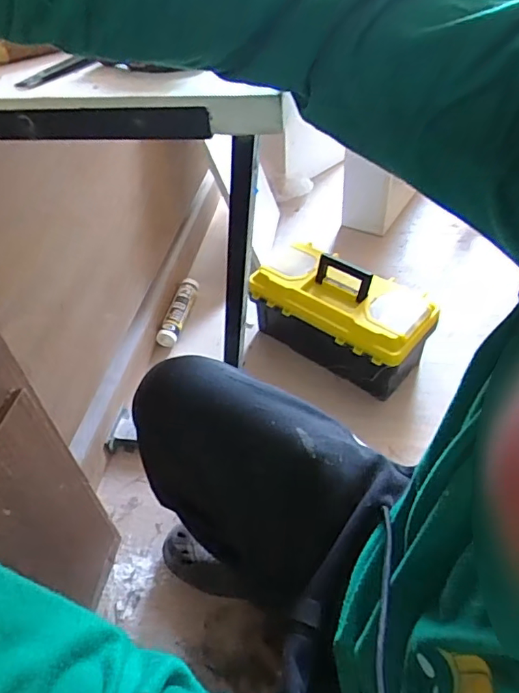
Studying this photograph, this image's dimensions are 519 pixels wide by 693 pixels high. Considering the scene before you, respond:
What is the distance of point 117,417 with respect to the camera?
3.518ft

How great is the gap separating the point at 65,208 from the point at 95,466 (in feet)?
1.691

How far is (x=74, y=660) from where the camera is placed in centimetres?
24.1

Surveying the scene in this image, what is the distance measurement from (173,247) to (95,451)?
52.3 cm

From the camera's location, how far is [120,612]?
0.856 metres

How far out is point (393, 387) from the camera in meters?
1.115

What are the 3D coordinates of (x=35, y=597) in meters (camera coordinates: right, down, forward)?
(-0.110, 0.123, 0.251)

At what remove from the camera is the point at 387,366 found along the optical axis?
99.3cm

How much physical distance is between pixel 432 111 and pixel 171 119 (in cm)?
20.0

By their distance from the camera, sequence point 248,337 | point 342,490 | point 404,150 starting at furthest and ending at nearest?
point 248,337
point 342,490
point 404,150

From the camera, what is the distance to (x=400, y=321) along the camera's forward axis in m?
1.016

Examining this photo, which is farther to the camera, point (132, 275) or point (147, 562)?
point (132, 275)

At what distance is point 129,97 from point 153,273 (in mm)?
831

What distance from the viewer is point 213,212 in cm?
139.0

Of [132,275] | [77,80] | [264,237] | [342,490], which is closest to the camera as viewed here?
[77,80]

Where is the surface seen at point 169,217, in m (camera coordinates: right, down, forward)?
(-0.211, -0.302, 1.200)

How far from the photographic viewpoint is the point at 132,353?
1168mm

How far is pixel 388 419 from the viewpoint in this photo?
1080mm

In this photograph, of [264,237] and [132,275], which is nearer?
[132,275]

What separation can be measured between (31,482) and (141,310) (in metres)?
0.624

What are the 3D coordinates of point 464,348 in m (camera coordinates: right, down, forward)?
(0.490, 0.004, 1.221)

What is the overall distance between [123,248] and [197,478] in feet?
2.039

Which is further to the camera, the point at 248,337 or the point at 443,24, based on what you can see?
the point at 248,337
